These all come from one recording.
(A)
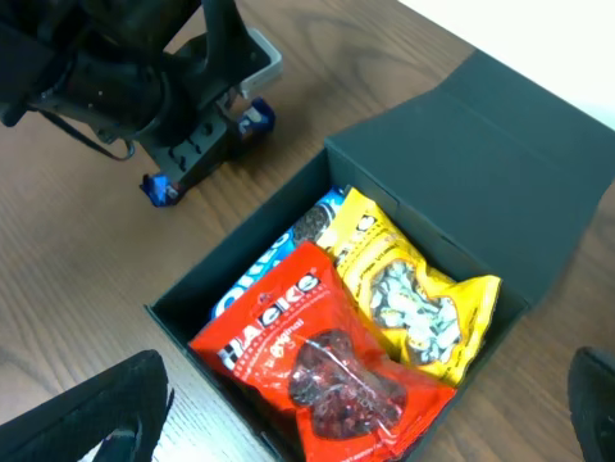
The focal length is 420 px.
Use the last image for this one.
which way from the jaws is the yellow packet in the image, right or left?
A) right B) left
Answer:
A
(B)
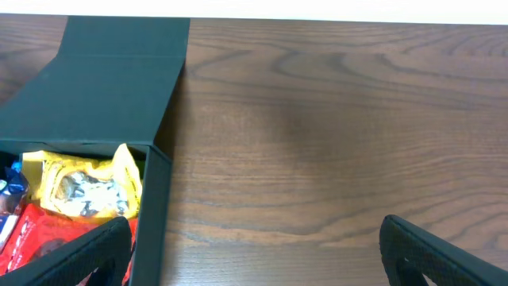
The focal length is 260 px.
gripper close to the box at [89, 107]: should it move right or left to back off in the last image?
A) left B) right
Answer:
B
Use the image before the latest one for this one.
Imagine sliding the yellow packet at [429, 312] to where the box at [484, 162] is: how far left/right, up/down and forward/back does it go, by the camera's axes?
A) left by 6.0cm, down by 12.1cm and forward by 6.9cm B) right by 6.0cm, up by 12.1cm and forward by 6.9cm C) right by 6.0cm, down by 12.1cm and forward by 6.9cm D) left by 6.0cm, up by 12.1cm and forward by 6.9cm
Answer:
B
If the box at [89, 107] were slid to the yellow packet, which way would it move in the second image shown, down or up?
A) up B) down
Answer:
B
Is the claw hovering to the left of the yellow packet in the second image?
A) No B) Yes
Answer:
A
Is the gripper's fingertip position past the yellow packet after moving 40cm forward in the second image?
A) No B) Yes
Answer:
B
